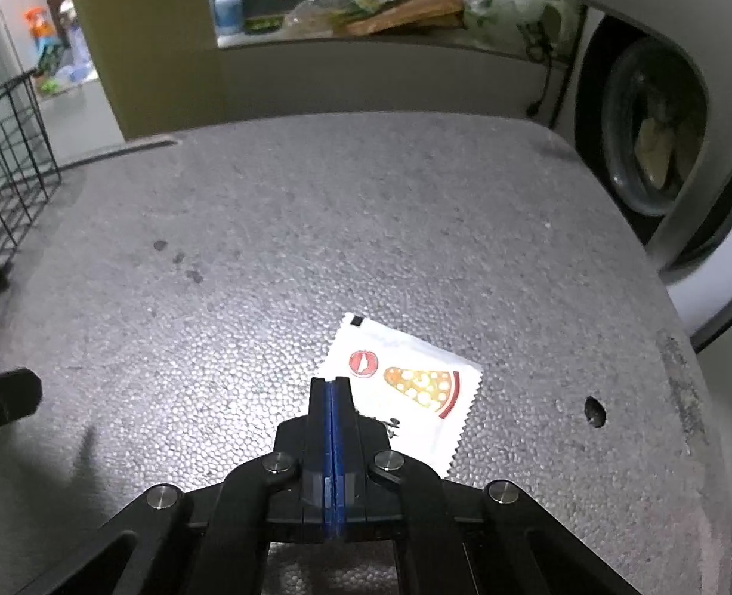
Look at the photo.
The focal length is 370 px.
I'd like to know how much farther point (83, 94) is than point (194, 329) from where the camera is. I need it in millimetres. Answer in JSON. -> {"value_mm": 488}
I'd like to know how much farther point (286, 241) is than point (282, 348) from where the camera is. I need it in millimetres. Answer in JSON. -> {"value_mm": 40}
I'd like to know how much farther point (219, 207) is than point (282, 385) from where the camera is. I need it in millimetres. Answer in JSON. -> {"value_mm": 70}
